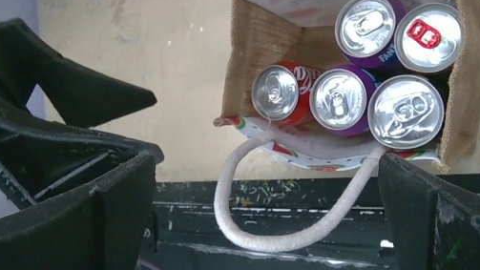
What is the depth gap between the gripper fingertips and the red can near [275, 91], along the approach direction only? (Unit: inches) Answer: 6.7
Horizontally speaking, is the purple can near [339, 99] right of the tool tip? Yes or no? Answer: Yes.
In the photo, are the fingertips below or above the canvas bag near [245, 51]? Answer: Below.
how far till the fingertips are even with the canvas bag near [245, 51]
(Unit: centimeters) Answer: 20.9
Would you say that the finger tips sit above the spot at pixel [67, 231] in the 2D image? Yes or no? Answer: Yes.
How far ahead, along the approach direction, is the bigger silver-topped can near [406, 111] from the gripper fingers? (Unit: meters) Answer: 0.094
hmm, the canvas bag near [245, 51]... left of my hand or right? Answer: left
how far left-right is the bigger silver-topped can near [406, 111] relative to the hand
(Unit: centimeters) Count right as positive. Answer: 9.9
